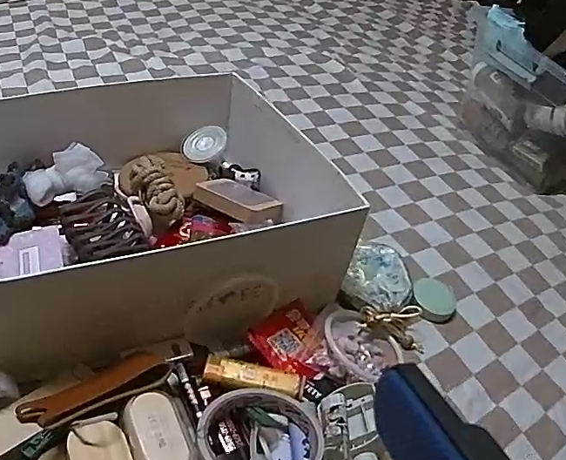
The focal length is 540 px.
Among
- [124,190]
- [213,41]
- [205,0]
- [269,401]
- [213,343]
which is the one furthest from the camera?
[205,0]

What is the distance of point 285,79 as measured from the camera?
2.847 feet

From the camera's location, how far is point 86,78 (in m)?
0.746

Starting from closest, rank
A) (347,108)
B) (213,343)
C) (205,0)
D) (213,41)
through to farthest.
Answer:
(213,343)
(347,108)
(213,41)
(205,0)

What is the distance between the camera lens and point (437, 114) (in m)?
0.887

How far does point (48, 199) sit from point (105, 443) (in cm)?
26.8

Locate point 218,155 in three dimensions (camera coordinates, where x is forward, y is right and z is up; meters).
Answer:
(0.587, -0.071, 0.083)

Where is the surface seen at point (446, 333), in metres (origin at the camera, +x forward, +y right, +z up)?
(0.502, 0.163, -0.099)

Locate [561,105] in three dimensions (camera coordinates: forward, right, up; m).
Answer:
(0.693, 0.417, 0.170)

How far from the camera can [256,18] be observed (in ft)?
3.535

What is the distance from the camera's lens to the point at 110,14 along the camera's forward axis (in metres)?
0.992

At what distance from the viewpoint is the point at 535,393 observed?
45.6cm

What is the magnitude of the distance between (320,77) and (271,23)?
25.5 centimetres

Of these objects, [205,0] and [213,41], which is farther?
[205,0]

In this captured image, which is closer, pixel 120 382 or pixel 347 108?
pixel 120 382

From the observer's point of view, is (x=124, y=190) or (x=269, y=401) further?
(x=124, y=190)

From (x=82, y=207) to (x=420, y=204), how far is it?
1.349 ft

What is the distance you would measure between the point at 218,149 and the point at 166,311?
9.89 inches

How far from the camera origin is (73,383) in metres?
0.360

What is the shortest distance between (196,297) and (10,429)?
16.6 cm

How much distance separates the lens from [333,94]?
0.858 meters

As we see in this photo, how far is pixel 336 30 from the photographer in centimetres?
110.6

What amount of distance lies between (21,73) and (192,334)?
1.787 ft
